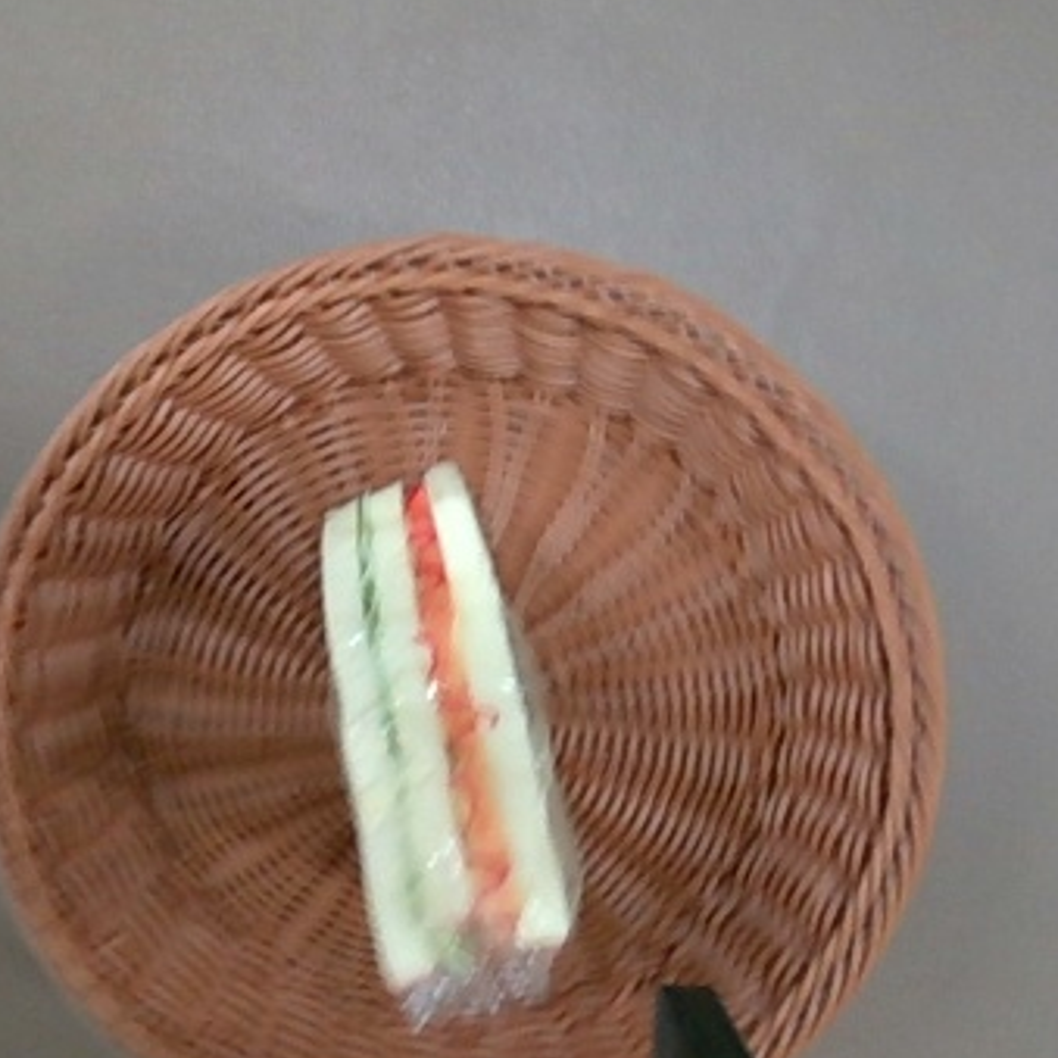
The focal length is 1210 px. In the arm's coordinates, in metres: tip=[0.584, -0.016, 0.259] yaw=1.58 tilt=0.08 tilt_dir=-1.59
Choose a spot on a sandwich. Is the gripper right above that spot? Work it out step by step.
Sandwich: pixel (447, 756)
Where the gripper would land: (395, 713)
Gap right in the picture ≈ 0.014 m
Gap up in the picture ≈ -0.009 m
Picture right, in the arm's axes = (cos(yaw), sin(yaw)) = (cos(1.58), sin(1.58)) = (-0.009, 1.000)
Picture up, in the arm's axes = (-sin(yaw), cos(yaw)) = (-1.000, -0.009)
Move = gap right × picture right + gap up × picture up = 0.014 × (-0.009, 1.000) + (-0.009) × (-1.000, -0.009) = (0.009, 0.014) m
Target = tip + move = (0.584, -0.016) + (0.009, 0.014) = (0.593, -0.002) m
Length of the move = √(0.009² + 0.014²) = 0.017 m
Lined up (within 0.02 m)? 0.017 < 0.02, so yes
